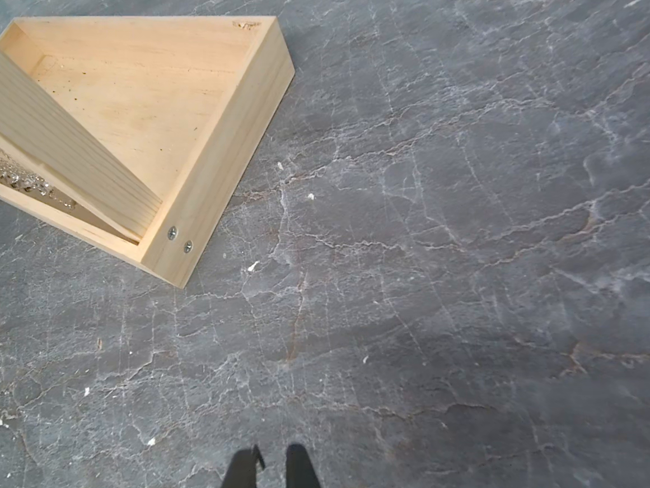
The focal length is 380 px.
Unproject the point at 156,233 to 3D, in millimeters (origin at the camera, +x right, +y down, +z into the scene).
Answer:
(-84, -5, 177)

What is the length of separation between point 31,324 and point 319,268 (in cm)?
19.6

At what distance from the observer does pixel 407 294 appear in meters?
0.18

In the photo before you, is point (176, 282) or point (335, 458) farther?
point (176, 282)

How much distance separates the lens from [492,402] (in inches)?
5.97

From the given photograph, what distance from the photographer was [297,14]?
28.2 cm

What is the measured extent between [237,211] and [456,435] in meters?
0.15

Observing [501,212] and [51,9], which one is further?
[51,9]

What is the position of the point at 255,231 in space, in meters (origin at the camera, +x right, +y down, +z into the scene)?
(-0.041, -0.006, 0.210)

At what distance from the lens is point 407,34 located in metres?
0.25

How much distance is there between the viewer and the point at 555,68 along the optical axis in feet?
0.69

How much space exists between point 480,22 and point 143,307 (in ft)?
0.81

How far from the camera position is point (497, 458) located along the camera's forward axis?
14.3 cm

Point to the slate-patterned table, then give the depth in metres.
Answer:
(496, 229), 0.180 metres

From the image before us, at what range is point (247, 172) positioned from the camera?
0.754ft

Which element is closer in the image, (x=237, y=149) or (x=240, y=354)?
(x=240, y=354)

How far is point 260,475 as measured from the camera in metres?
0.15

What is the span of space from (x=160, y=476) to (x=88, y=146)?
0.469ft
